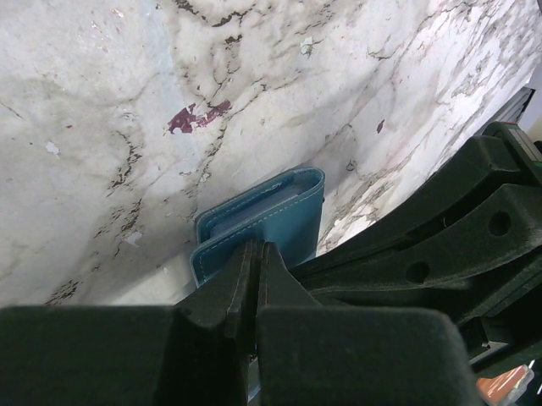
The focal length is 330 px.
Prompt: i need the depth for point (47, 179)
Measure in centimetres.
Response: roughly 9 centimetres

Prompt: Who's farther from the camera here, point (271, 49) or point (319, 175)?
Response: point (319, 175)

Prompt: What is the Euclidean distance between point (395, 68) and point (319, 175), in centimetres?
Response: roughly 9 centimetres

Prompt: Tell me the distance from the viewpoint to point (489, 353). Measure in centimetres.
Response: roughly 13 centimetres

